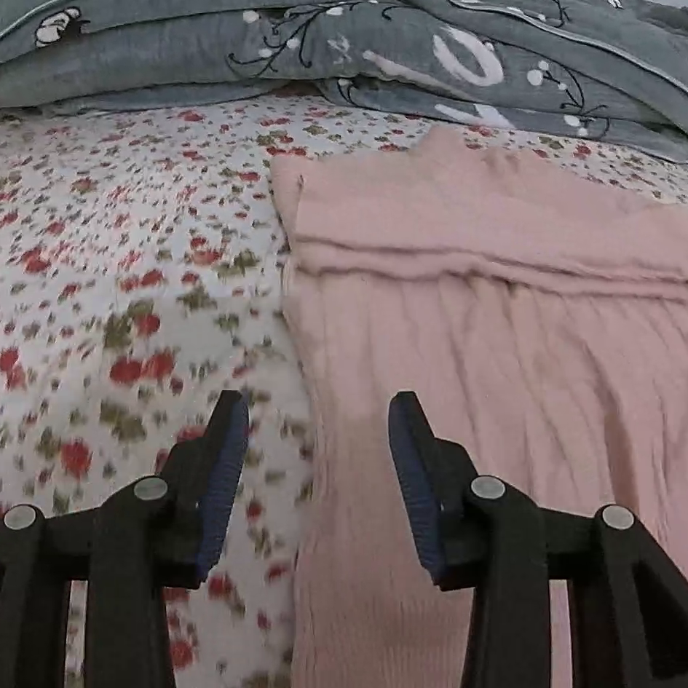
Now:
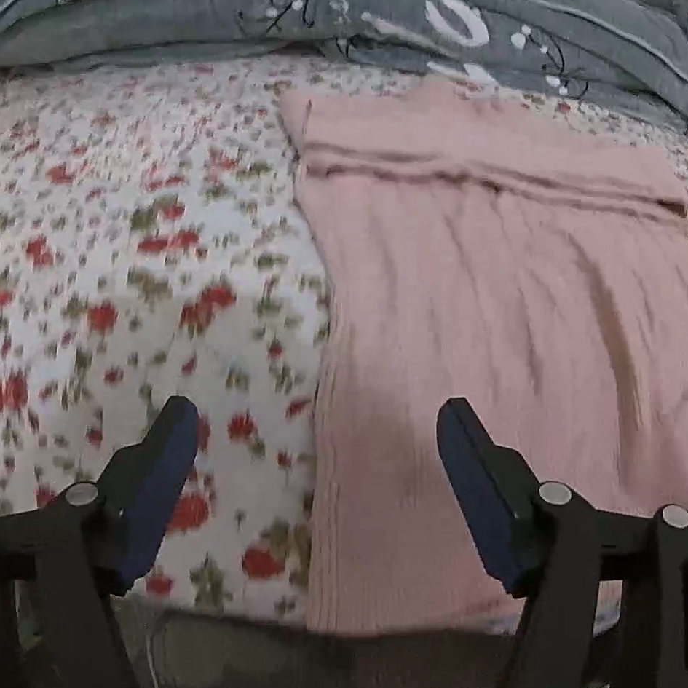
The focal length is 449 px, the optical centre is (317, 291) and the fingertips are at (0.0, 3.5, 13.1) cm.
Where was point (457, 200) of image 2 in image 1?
[465, 305]
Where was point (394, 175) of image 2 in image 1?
[395, 277]
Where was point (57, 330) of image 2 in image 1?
[33, 466]
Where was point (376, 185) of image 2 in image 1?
[375, 289]
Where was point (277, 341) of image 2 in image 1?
[256, 499]
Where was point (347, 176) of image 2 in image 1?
[342, 278]
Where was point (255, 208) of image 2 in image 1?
[237, 322]
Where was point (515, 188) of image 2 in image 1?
[531, 282]
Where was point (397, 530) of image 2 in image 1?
[374, 685]
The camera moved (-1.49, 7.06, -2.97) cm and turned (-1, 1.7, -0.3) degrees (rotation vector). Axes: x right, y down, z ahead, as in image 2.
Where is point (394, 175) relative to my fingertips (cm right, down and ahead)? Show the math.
Match in image 1: (395, 277)
Lens distortion: small
With the camera's turn undone = (395, 277) rotated by (1, -1.7, 0.3) degrees = (381, 270)
Parallax in y = 270 - 175 = 95 px
Pixels from centre = 270 - 291 = -21 px
Depth = (focal length · move down - pixels from centre · move ahead) / parallax = (449 · 7.06 - (-21) · (-2.97)) / 95 = (3169.94 - 62.37) / 95 = 3107.57 / 95 = 32.7 cm
Right of the camera ≈ 5.8 cm
Down from the camera ≈ -8.7 cm
Offset = (right, down, depth) - fingertips = (5.8, -8.7, 32.7) - (0.0, 3.5, 13.1) = (5.8, -12.2, 19.6) cm
Between the fingers? no
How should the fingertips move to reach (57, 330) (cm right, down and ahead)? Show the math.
Match in image 1: (33, 466)
Lens distortion: too large to triangulate
Depth by eye ≈ 22.4 cm
Right of the camera ≈ -14.8 cm
Down from the camera ≈ 2.2 cm
Offset = (right, down, depth) - fingertips = (-14.8, 2.2, 22.4) - (0.0, 3.5, 13.1) = (-14.8, -1.3, 9.3) cm
Between the fingers? no
